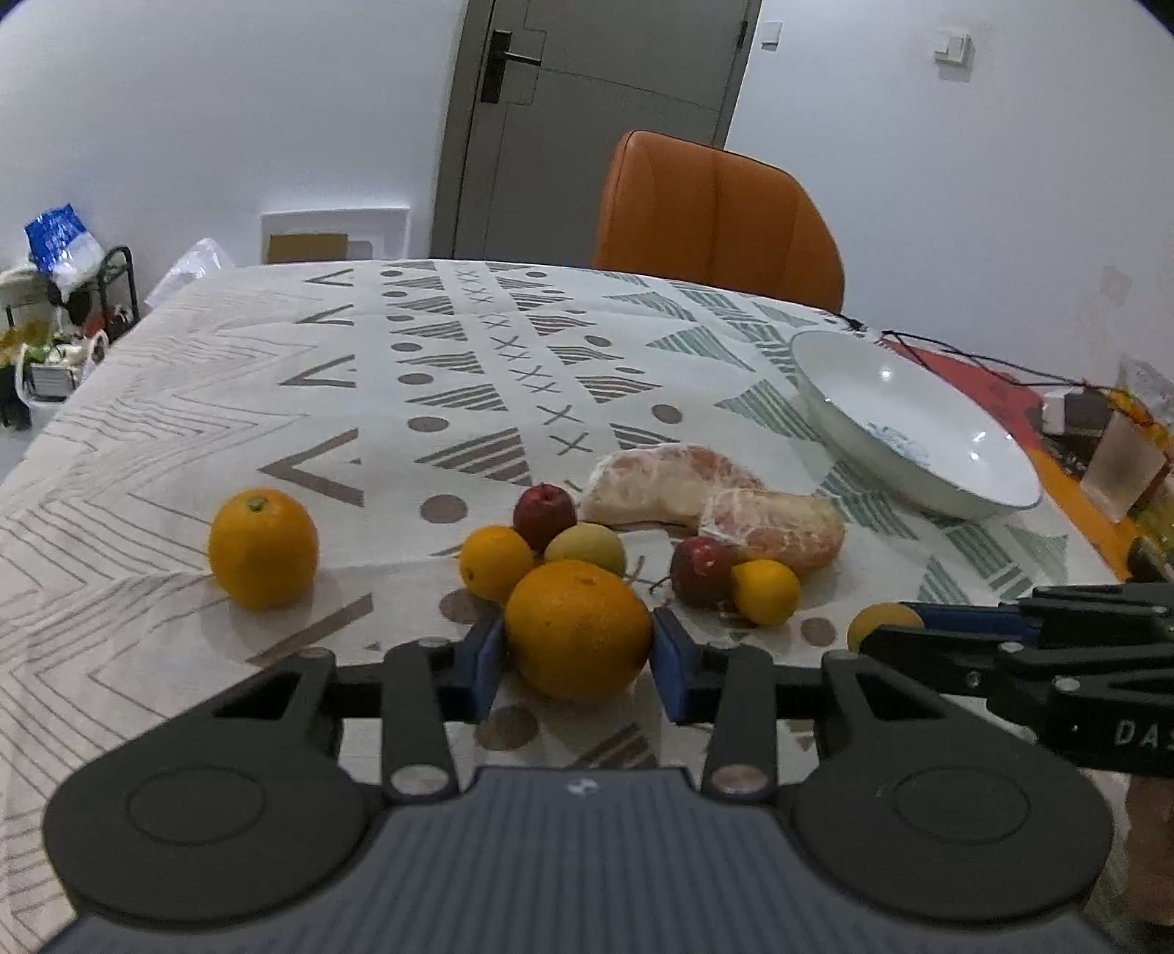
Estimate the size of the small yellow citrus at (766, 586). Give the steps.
Actual size ≈ 2.5 cm
Edges: (766, 559), (766, 627)
Size in the image = 627 - 559 = 68 px
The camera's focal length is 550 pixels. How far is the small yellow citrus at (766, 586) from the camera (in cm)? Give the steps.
Distance = focal length · actual size / size in the image = 550 · 2.5 / 68 = 20.2 cm
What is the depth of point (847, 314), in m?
1.162
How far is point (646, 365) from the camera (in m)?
0.340
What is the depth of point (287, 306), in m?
0.330
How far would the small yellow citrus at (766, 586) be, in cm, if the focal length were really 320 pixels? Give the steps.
Distance = focal length · actual size / size in the image = 320 · 2.5 / 68 = 11.8 cm
